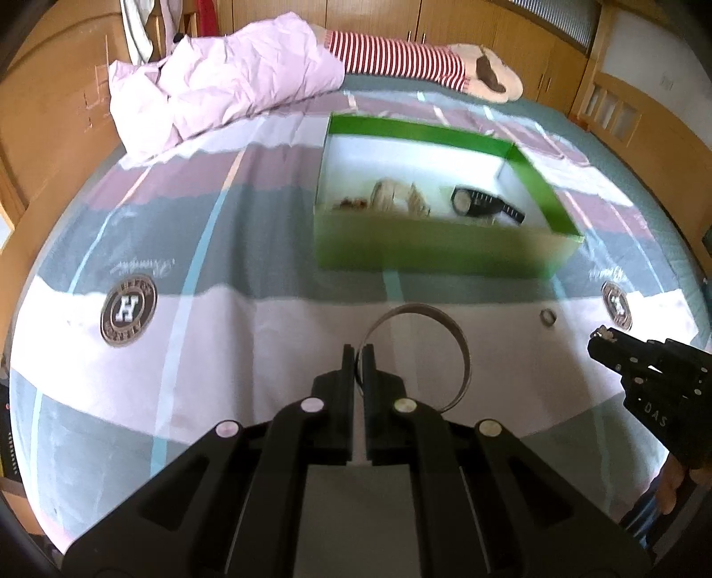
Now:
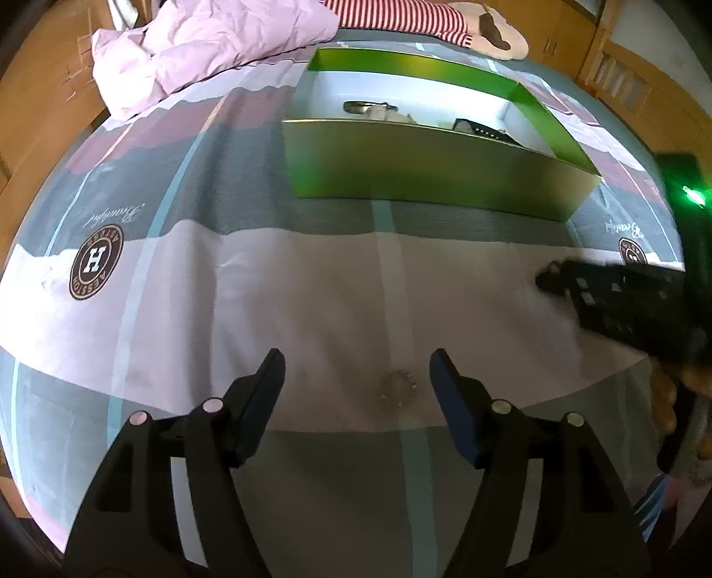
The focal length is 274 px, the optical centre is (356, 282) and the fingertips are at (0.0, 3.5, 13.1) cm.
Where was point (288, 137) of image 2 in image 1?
[316, 224]
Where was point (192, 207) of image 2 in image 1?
[225, 272]
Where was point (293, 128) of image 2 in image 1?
[319, 218]
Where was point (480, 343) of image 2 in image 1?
[475, 391]
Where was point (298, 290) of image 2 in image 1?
[325, 352]
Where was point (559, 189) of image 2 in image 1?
[544, 255]
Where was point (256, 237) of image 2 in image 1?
[287, 305]
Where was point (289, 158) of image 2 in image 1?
[316, 239]
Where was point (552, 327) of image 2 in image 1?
[535, 373]
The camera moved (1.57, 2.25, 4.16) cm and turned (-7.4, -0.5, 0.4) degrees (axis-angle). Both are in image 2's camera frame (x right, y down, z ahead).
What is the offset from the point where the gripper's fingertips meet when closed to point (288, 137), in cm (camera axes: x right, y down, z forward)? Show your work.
Match in image 1: (316, 224)
Lens distortion: too large to triangulate
Estimated depth ≈ 15.7 cm
Right of the camera ≈ -4.4 cm
Down from the camera ≈ -9.5 cm
From the fingertips = (right, down, depth) - fingertips = (-4.4, -9.5, 15.7) - (0.0, 3.5, 13.1) = (-4.4, -13.0, 2.6) cm
Between the fingers? no
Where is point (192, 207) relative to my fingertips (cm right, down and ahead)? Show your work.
Match in image 1: (225, 272)
Lens distortion: too large to triangulate
Estimated depth ≈ 19.8 cm
Right of the camera ≈ -14.1 cm
Down from the camera ≈ -6.4 cm
From the fingertips = (right, down, depth) - fingertips = (-14.1, -6.4, 19.8) - (0.0, 3.5, 13.1) = (-14.1, -9.9, 6.7) cm
Between the fingers? no
